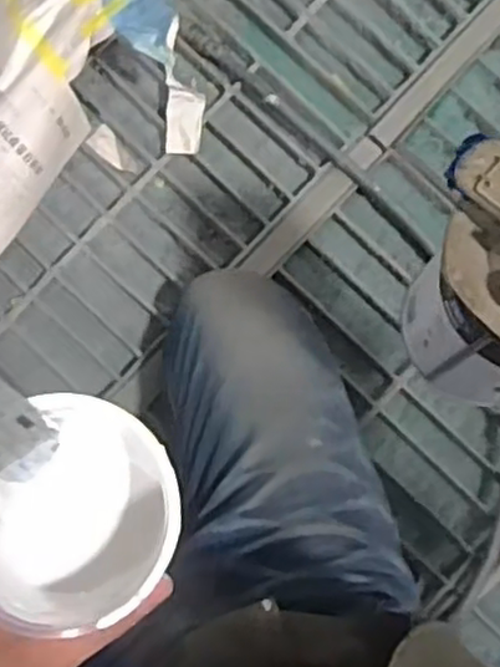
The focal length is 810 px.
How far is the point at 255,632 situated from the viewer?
466mm

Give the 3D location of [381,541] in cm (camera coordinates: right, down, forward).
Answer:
(10.0, 16.0, 63.1)

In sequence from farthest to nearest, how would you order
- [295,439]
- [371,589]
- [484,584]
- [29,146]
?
[484,584] > [29,146] > [295,439] > [371,589]

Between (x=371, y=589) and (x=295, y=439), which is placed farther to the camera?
(x=295, y=439)

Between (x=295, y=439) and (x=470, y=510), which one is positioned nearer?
(x=295, y=439)

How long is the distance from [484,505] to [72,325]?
19.56 inches

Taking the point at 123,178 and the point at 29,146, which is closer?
the point at 29,146

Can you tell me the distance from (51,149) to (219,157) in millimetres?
210

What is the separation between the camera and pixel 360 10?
0.934m

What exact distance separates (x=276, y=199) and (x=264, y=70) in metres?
0.147

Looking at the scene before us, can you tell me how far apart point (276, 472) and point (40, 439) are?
1.136 feet

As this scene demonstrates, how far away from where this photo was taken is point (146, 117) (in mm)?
911

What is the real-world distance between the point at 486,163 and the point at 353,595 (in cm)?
30.3

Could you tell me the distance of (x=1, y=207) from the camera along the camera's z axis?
764 mm

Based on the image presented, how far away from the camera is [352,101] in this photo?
3.026 feet

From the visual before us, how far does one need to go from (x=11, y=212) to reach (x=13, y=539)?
51.4 centimetres

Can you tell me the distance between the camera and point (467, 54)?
92.2cm

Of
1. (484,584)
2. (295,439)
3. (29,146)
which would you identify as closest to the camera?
(295,439)

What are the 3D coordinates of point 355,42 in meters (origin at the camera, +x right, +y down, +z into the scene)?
(0.117, -0.328, 0.931)

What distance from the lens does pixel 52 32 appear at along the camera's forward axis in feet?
2.240

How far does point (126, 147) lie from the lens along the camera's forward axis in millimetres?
908

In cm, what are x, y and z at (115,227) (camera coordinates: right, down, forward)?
(-15.0, -11.8, 89.1)
